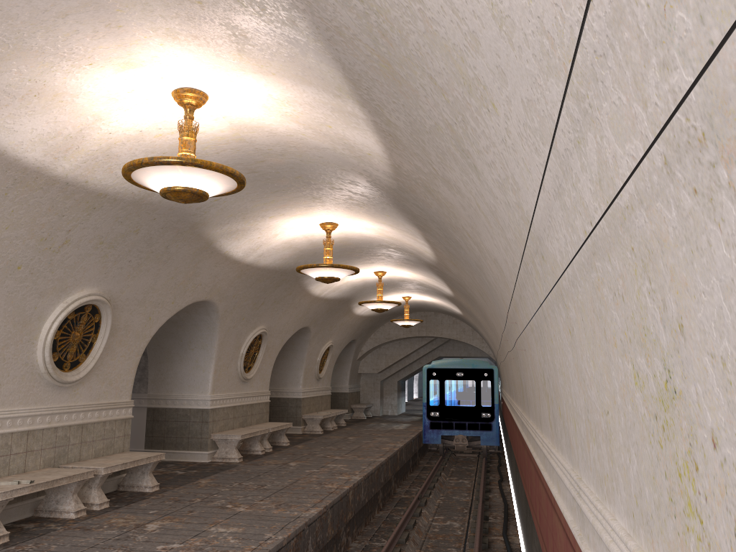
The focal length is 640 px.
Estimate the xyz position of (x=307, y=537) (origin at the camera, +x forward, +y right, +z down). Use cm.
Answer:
(723, -69, 297)

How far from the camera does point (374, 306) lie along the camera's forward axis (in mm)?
14491

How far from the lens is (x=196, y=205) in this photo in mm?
8095

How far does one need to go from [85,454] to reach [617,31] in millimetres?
8832

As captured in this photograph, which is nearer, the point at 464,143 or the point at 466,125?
the point at 466,125

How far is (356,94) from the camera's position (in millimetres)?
4331

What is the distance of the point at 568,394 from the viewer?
276 centimetres

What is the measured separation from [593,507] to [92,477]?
677 cm

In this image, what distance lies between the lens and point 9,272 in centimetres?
653

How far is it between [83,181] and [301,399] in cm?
1226

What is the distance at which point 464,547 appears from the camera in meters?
10.3

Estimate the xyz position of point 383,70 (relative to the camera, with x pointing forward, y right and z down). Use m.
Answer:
(3.42, 0.08, -1.11)

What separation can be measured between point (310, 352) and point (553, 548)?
46.9 ft

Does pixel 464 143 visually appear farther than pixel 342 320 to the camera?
No

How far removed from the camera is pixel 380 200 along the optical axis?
789 centimetres

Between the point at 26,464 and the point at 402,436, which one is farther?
the point at 402,436

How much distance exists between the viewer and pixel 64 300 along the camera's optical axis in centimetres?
751

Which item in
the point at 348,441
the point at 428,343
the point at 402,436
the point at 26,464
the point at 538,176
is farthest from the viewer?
the point at 428,343

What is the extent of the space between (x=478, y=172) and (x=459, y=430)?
15.8 metres

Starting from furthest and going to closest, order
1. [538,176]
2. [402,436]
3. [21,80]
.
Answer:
[402,436] → [21,80] → [538,176]

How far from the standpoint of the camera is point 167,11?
417cm

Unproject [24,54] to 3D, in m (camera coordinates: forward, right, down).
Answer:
(4.57, -2.46, -1.59)

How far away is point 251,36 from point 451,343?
22.8 meters
